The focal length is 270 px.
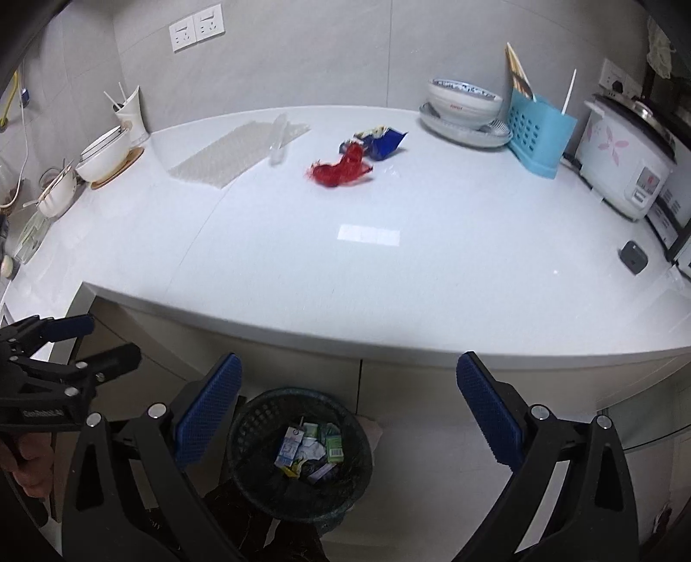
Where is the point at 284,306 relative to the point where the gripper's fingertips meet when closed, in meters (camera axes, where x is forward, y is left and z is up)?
(0.089, 0.058, 0.016)

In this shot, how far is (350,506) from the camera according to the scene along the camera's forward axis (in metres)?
0.348

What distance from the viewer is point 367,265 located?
244 millimetres

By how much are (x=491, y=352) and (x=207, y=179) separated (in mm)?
426

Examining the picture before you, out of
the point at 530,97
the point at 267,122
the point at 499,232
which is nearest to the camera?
the point at 499,232

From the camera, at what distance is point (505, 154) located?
405 millimetres

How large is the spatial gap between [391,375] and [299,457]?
0.457 metres

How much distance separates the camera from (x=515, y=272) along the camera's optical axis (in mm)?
240

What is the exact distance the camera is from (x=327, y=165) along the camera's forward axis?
313mm

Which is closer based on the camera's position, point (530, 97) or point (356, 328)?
point (356, 328)

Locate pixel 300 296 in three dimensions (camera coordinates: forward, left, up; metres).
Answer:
(0.224, 0.044, -0.012)

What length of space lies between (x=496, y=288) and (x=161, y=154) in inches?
26.80

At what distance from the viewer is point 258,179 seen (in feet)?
1.097

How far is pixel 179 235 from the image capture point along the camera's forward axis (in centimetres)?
27.5

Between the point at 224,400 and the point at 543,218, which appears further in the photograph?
the point at 543,218

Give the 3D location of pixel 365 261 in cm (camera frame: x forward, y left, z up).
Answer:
(24.6, -1.2, 1.9)

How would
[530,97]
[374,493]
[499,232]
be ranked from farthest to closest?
[374,493]
[530,97]
[499,232]

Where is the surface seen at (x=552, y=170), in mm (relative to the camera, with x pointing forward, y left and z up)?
(355, -368, 205)

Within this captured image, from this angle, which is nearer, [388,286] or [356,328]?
[356,328]

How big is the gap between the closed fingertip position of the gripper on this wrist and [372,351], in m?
0.083

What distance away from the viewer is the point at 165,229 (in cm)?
28.3

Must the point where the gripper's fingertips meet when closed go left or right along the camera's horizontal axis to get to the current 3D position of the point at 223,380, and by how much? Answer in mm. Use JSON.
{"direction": "left", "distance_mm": 51}

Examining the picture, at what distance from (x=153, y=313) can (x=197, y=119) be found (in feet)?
2.037

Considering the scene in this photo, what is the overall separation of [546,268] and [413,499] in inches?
36.27

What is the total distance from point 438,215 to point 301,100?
47.4cm

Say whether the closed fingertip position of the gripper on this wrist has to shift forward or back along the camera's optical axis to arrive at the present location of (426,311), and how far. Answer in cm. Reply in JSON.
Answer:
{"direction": "forward", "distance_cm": 8.7}

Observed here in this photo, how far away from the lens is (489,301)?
0.220 meters
